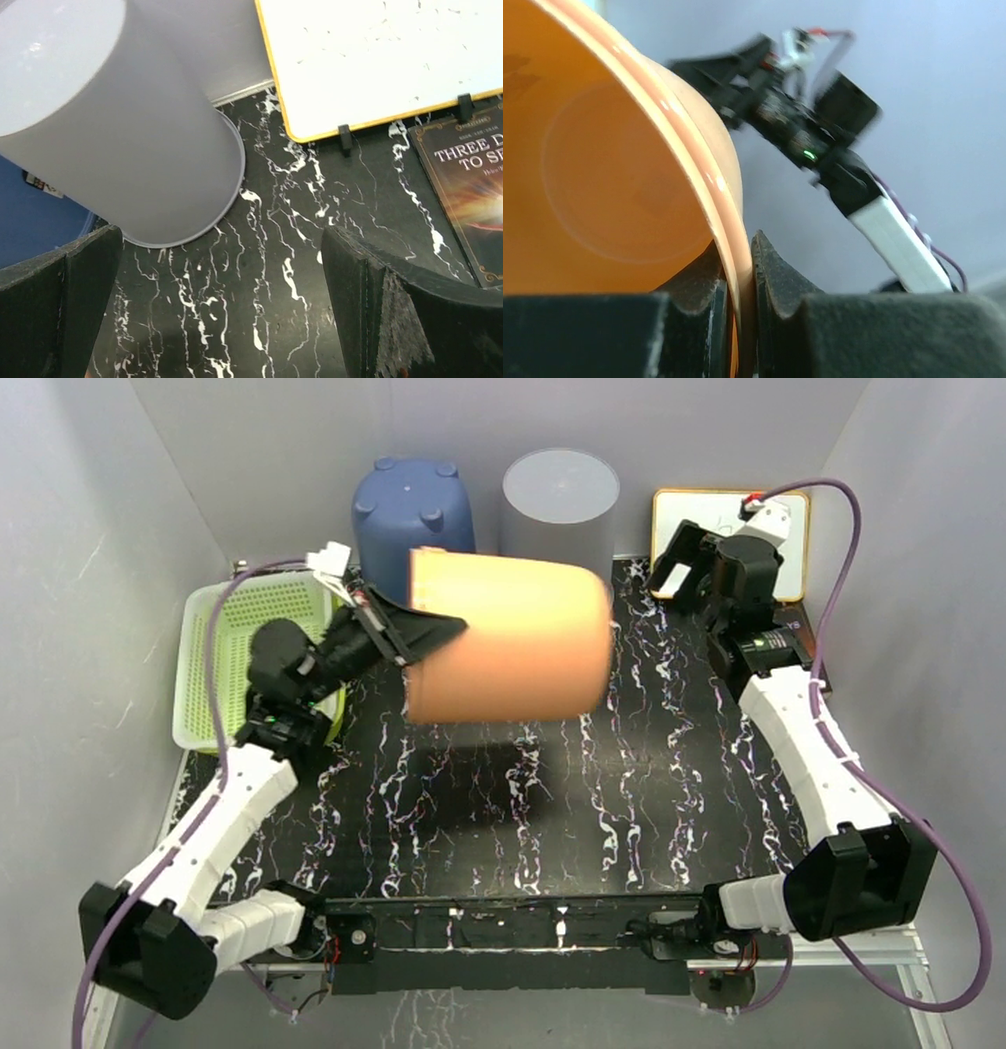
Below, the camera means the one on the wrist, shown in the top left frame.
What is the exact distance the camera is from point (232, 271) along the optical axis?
17.78 inches

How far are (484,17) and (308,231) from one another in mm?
329

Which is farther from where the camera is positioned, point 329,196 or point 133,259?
point 133,259

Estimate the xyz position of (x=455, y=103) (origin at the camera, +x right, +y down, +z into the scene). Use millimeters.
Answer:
(255, -106, 434)

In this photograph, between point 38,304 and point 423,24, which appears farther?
point 423,24

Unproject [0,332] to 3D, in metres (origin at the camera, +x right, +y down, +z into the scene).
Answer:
(-0.053, 0.030, 0.068)

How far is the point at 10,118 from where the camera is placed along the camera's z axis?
10.57 inches

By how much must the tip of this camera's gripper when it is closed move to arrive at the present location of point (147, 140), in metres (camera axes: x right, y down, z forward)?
(-0.088, -0.066, 0.179)

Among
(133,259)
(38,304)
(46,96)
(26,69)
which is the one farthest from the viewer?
(133,259)

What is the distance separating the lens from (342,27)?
43.5 cm

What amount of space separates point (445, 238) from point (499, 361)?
39.0 cm

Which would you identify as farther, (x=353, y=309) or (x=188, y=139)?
(x=188, y=139)

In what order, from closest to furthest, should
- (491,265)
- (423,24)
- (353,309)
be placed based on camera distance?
(353,309) → (491,265) → (423,24)

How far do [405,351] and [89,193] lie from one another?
34.6cm

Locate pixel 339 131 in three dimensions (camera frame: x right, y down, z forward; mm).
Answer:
(114, -74, 448)

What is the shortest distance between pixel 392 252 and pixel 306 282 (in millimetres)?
108

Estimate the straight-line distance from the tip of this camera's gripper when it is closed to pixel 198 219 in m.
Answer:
0.320

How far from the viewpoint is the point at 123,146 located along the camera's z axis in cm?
31.4

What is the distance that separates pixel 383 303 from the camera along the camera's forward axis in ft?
0.300

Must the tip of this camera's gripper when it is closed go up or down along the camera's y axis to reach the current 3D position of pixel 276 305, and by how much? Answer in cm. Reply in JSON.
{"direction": "down", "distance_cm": 12.5}

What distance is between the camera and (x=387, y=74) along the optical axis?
43.8 cm

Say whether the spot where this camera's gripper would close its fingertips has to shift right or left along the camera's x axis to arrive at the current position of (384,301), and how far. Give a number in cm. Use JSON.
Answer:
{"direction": "right", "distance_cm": 4.9}

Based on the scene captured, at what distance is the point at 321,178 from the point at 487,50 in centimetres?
24.8

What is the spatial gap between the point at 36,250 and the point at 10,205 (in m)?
0.088

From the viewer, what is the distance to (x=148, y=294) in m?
0.470

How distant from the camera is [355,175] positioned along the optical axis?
45.8cm

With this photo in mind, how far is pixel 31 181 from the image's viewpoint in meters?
0.445
